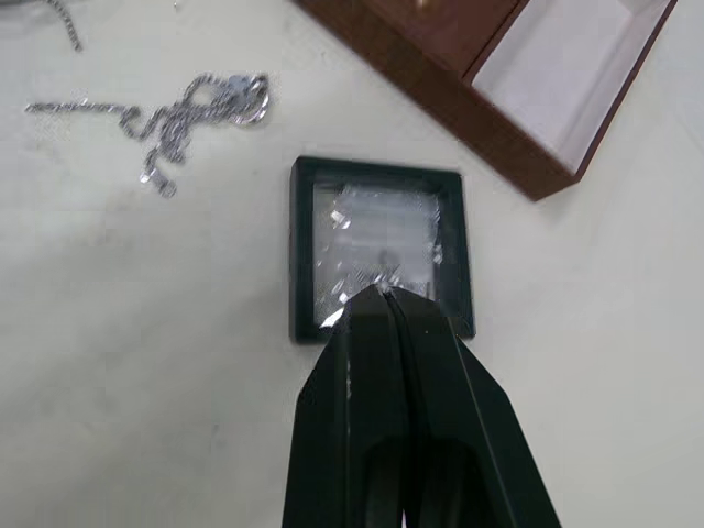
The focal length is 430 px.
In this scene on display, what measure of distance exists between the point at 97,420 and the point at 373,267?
109 mm

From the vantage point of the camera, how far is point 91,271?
5.75 inches

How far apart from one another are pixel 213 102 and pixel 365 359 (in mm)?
141

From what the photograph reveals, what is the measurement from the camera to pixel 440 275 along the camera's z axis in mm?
174

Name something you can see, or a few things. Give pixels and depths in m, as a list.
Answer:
- display case [383, 245]: 0.178 m

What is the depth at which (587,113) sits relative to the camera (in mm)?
211

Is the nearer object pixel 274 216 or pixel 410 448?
pixel 410 448

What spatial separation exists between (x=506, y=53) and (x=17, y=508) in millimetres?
268

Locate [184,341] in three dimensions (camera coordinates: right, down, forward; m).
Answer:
(-0.058, 0.027, 0.150)

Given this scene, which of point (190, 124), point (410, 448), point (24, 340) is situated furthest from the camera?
point (190, 124)

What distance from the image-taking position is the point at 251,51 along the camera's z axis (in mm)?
181

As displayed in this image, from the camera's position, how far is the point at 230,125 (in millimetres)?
171

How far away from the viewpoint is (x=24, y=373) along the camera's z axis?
135 mm

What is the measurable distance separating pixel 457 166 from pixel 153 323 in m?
0.14

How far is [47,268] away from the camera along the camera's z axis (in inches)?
5.60

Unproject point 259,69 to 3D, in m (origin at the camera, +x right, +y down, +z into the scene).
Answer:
(-0.039, -0.082, 0.180)

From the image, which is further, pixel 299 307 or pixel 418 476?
pixel 299 307

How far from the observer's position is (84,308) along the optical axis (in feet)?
0.47
